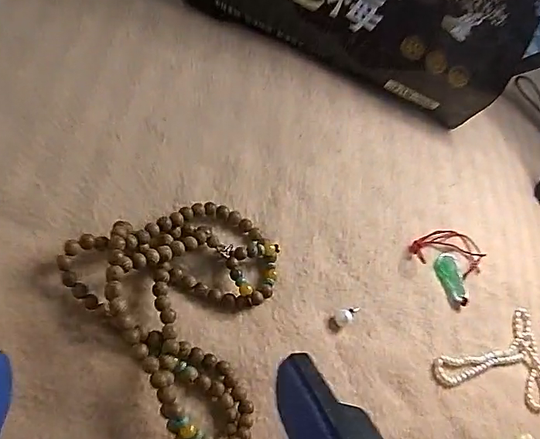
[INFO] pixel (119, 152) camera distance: 219 millimeters
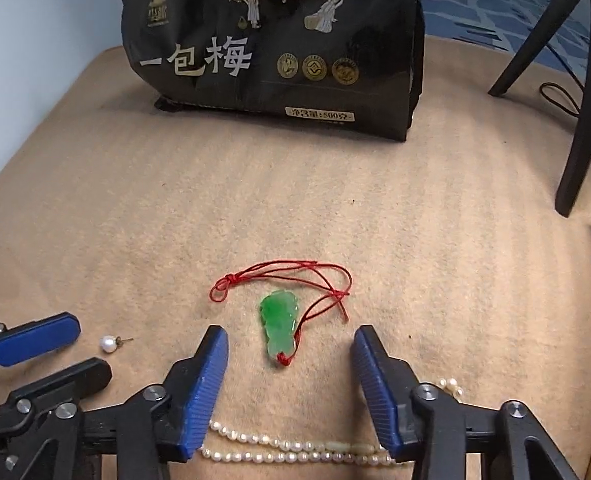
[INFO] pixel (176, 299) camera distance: 146 millimeters
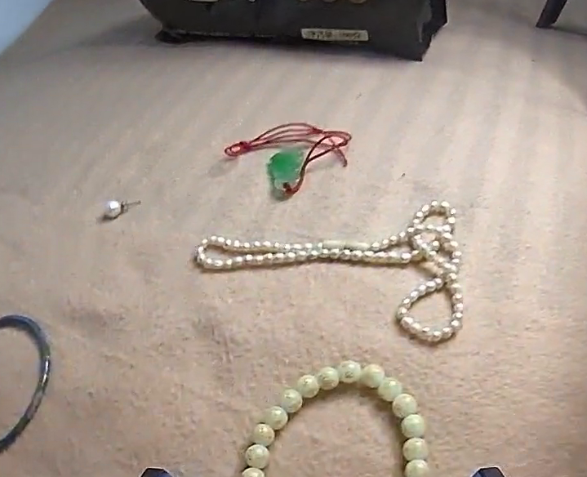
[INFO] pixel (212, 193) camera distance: 243 millimeters
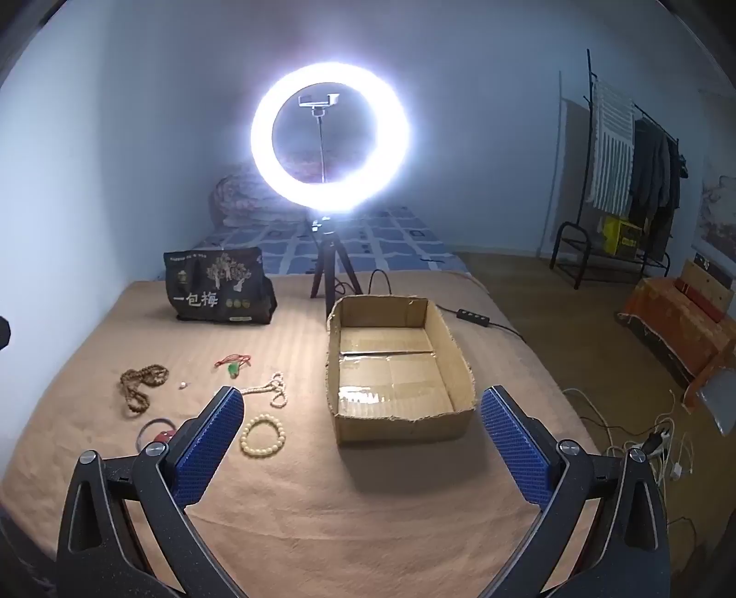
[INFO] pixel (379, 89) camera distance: 343 millimeters
